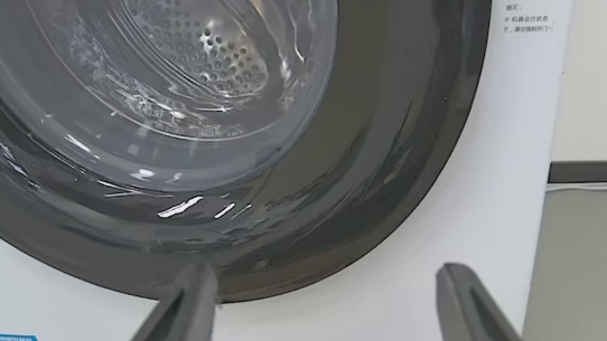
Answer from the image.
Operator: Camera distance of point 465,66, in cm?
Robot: 34.3
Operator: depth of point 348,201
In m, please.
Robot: 0.417
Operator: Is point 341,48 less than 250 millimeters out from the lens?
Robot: nope
